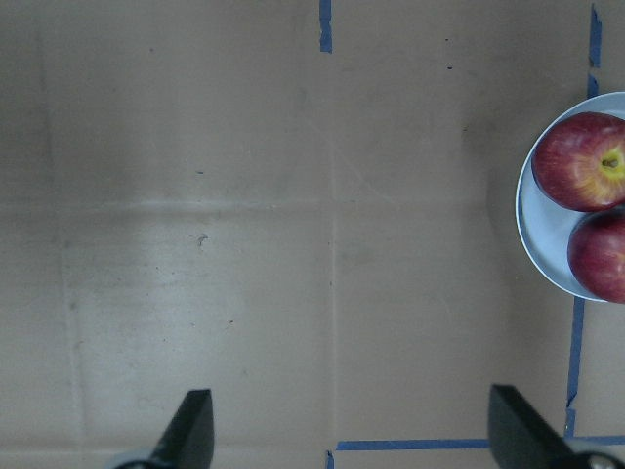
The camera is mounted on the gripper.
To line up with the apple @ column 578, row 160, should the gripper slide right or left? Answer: Right.
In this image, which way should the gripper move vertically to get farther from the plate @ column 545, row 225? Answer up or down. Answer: Down.
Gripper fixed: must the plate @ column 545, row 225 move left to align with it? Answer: Yes.
